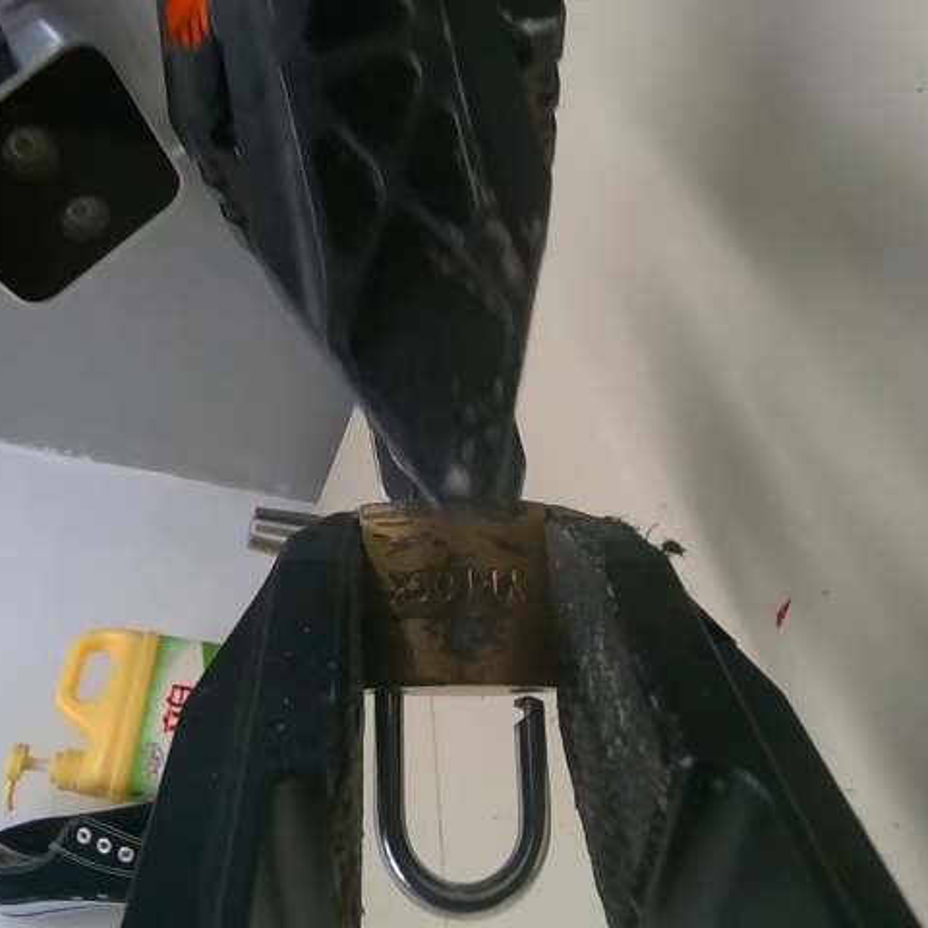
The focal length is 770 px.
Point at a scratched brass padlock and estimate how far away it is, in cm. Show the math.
Location: (459, 617)
Opposite edges: (457, 513), (457, 685)
Size in the image = 685 - 513 = 172 px
Real size: about 1.9 cm
Distance from the camera = focal length * real size / size in the image = 770 * 1.9 / 172 = 8.5 cm
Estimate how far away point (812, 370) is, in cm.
17.1
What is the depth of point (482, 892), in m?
0.099
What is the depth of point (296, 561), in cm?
8.0
